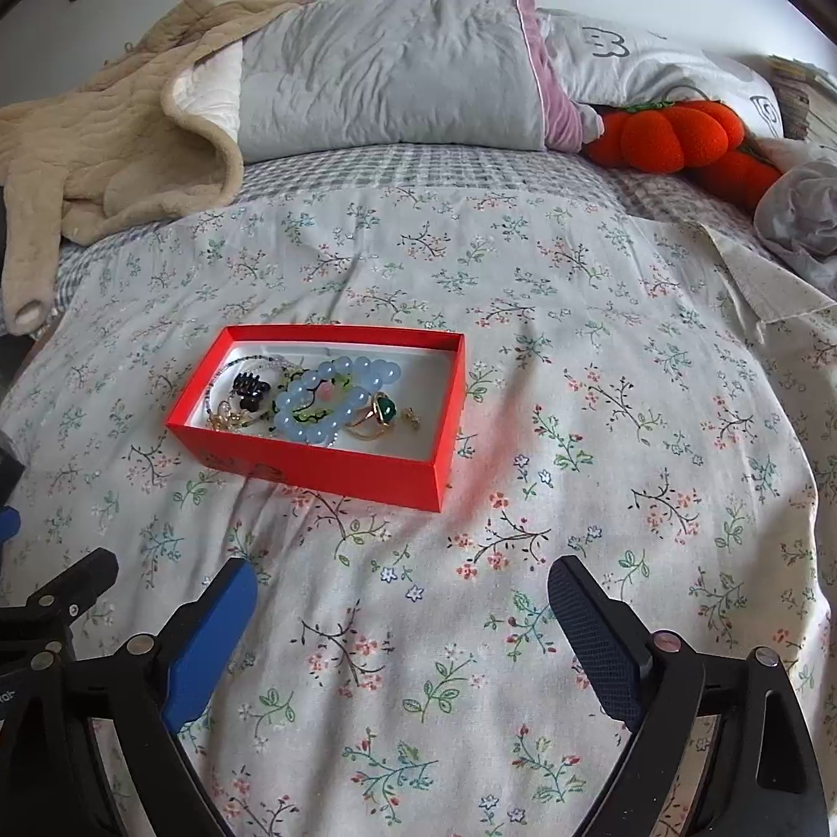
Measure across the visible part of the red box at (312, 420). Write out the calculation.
Actual size ≈ 10.8 cm
Endpoints: (301, 487), (330, 325)
Apparent size = sqrt((330 - 301)^2 + (487 - 325)^2) = 165 px
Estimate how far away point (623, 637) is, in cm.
6.8
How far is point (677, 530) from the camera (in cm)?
20.5
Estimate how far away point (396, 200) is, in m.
0.404
